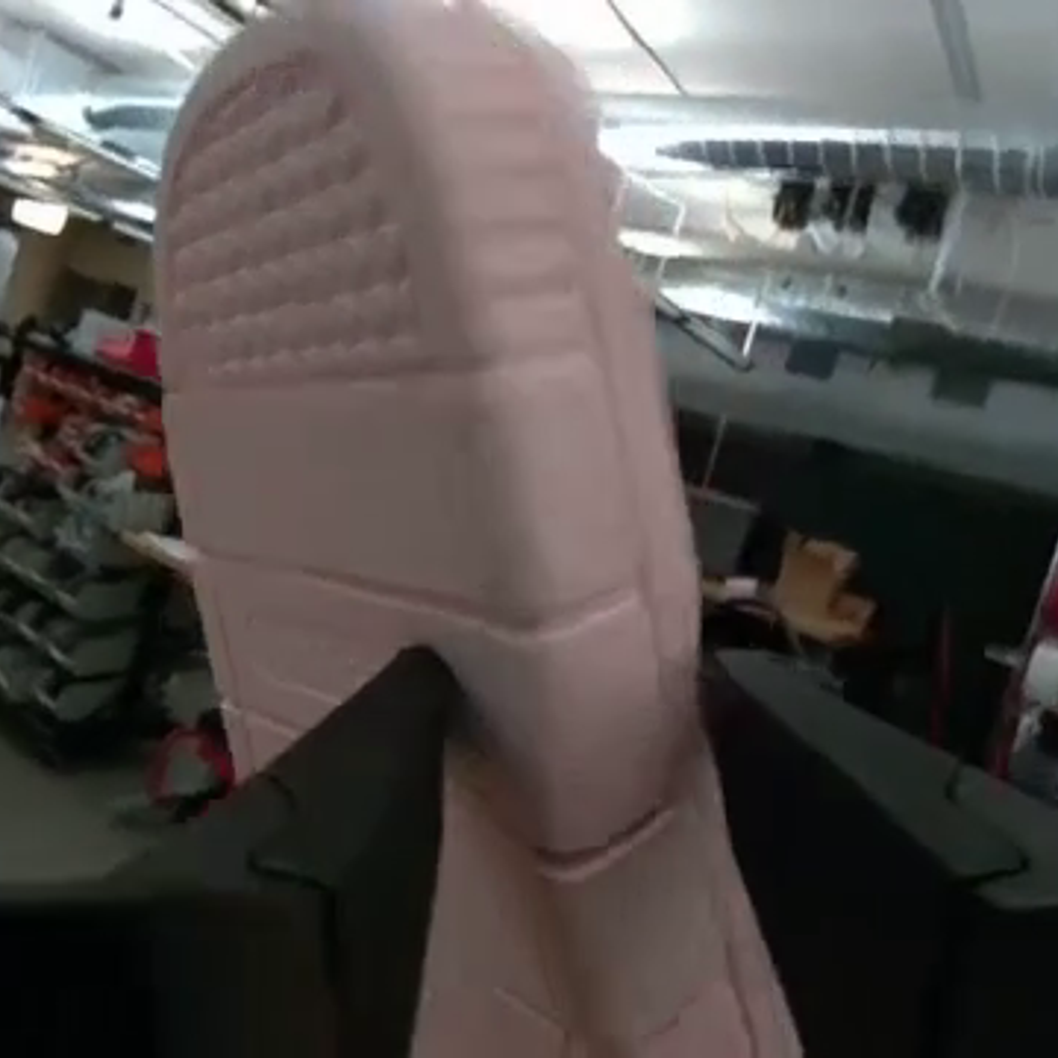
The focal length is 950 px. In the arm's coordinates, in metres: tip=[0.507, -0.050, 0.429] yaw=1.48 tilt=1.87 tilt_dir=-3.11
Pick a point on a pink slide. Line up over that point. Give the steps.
Pink slide: pixel (421, 439)
Where the gripper would land: (487, 936)
Error right in the picture ≈ -0.027 m
Error up in the picture ≈ -0.012 m, ignoring height (the point only appears above the landing spot because of the viewpoint)
Picture right, in the arm's axes = (cos(yaw), sin(yaw)) = (cos(1.48), sin(1.48)) = (0.091, 0.996)
Picture up, in the arm's axes = (-sin(yaw), cos(yaw)) = (-0.996, 0.091)
Move = error right × picture right + error up × picture up = -0.027 × (0.091, 0.996) + (-0.012) × (-0.996, 0.091) = (0.009, -0.028) m
Goal = tip + move = (0.507, -0.050) + (0.009, -0.028) = (0.516, -0.078) m
Length of the move = √(0.009² + (-0.028)²) = 0.029 m
Lined up to begin with (within 0.02 m)? 0.029 ≥ 0.02, so no
